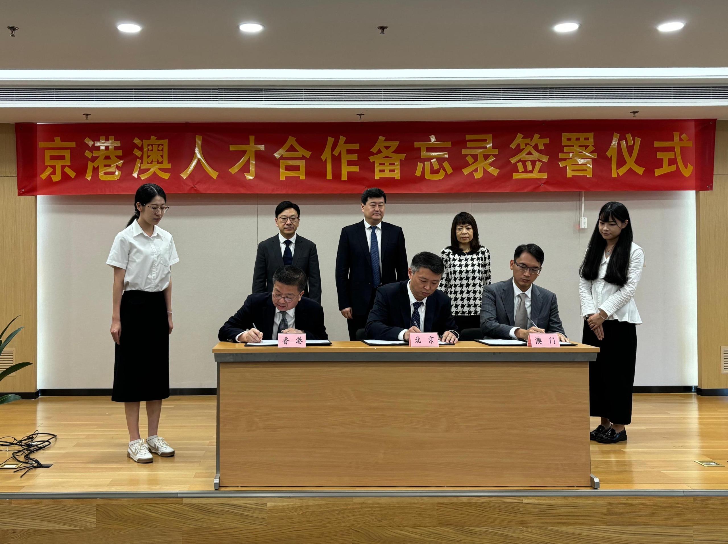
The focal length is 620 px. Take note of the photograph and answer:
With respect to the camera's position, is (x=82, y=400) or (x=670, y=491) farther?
(x=82, y=400)

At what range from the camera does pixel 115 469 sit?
121 inches

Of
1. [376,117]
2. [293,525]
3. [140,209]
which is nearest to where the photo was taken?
[293,525]

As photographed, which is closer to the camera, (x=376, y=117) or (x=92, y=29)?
(x=92, y=29)

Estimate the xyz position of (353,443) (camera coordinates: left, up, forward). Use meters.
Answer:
(0.05, -0.72, 2.61)

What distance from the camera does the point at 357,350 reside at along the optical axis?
8.52 feet

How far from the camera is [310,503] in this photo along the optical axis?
100 inches

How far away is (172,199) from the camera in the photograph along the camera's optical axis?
17.2 feet

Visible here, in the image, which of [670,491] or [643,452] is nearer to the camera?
[670,491]

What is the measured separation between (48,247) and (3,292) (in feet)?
1.66

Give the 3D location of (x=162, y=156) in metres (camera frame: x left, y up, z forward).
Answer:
(1.65, 0.94, 5.06)

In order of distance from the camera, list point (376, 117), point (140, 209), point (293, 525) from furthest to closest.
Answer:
1. point (376, 117)
2. point (140, 209)
3. point (293, 525)

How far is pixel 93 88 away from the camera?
455cm

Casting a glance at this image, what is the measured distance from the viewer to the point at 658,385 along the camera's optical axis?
17.5ft

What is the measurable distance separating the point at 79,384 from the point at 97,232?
50.8 inches

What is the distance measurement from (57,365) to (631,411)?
4491 millimetres

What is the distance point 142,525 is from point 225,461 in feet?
1.44

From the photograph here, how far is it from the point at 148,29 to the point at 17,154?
2371 mm

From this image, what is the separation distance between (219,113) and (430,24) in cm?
200

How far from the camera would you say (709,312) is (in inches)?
205

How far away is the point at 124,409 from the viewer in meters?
4.73

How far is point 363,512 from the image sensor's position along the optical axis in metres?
2.55

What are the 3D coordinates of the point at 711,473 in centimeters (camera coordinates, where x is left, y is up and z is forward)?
(-167, -97, 296)
